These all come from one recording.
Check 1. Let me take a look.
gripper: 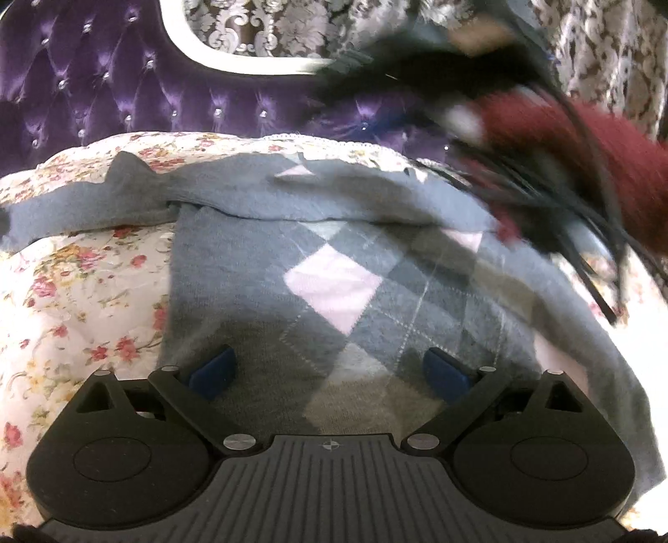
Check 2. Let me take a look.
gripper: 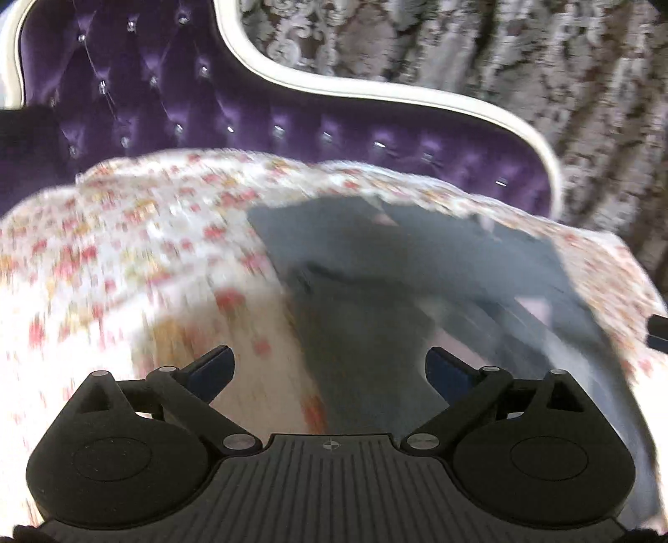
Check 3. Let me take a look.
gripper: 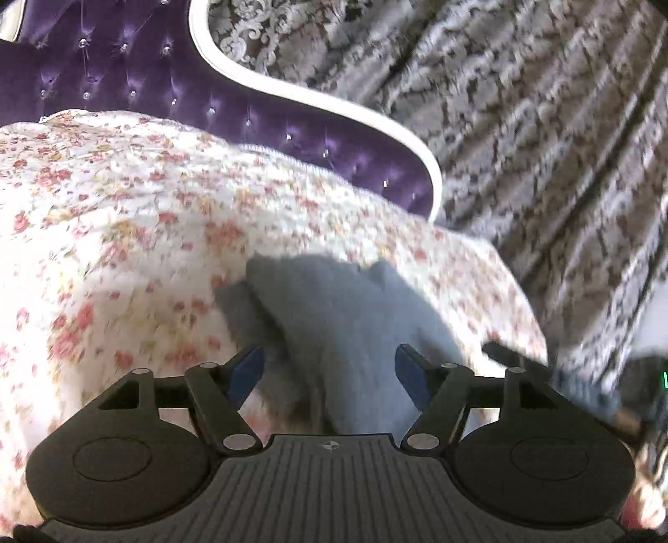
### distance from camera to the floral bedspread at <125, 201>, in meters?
~0.265 metres

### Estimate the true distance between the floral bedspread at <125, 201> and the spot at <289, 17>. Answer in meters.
~0.589 metres

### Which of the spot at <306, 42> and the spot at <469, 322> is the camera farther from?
the spot at <306, 42>

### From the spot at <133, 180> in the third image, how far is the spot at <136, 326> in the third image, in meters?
~0.211 metres

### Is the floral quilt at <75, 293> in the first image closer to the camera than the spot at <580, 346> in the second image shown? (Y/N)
Y

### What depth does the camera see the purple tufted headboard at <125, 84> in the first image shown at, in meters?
~0.403 metres

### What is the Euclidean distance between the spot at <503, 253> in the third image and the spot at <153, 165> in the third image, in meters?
~0.987 metres

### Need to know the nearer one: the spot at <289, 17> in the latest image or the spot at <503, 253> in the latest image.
the spot at <289, 17> in the latest image

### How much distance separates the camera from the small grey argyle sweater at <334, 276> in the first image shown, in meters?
~0.195 metres

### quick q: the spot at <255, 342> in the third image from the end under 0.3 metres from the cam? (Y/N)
Y

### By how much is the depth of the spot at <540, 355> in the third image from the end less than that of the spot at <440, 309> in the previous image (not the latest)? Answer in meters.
0.098 metres

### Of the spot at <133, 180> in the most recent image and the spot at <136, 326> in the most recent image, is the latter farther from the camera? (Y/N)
N

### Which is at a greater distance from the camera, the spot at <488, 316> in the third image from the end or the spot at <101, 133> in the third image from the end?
the spot at <101, 133> in the third image from the end

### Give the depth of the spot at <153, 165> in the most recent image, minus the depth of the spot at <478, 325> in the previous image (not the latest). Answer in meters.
0.104 metres

